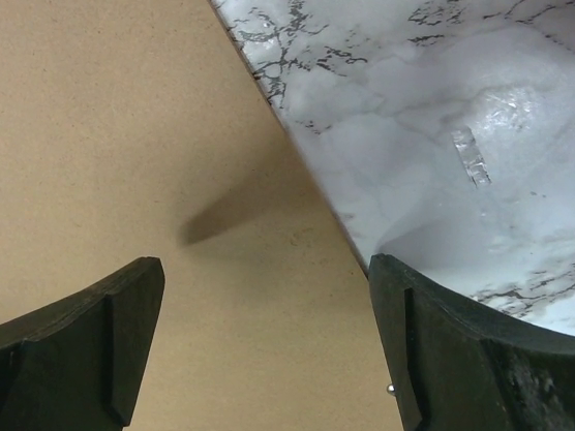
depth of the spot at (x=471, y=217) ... 13.3 centimeters
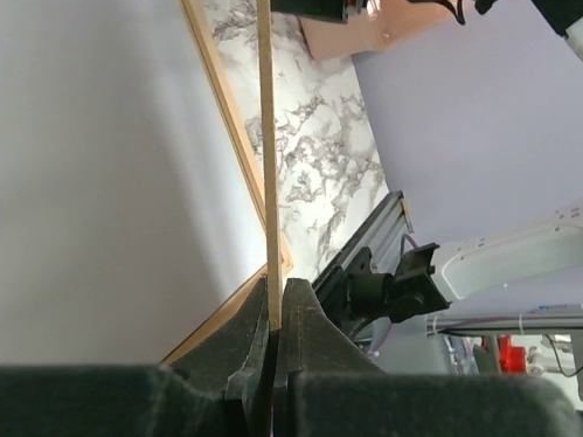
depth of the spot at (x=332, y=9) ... 43.4 centimeters
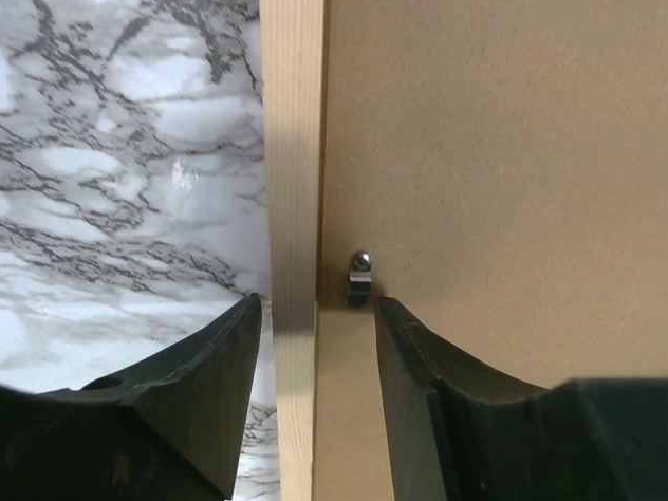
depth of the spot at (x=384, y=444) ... 20.0 centimeters
